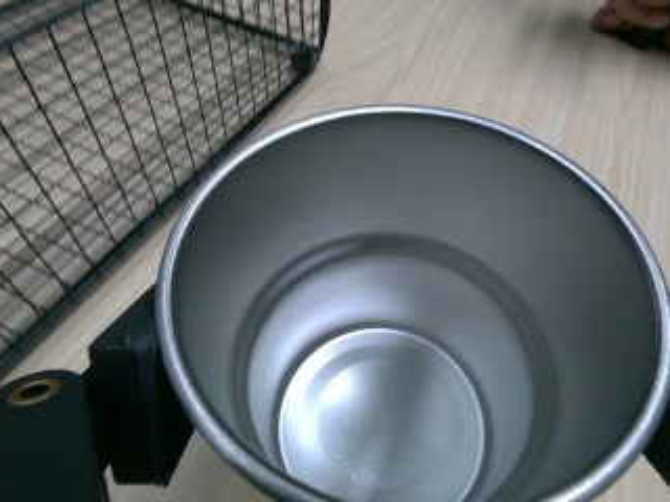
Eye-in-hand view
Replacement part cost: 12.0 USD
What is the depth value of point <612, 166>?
273 mm
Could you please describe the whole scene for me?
A shiny, empty metal cup is seen from above, held close to the camera with black gripper parts at its sides. Behind it, a black wire mesh basket rests on a pale wood-grain surface. Part of a hand is just visible in the top right corner.
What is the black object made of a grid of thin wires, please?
A wire basket
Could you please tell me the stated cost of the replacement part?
12.0 USD
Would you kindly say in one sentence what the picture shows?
The picture shows a close view into an empty metal cup above a light wooden surface, with a black wire basket beside it.
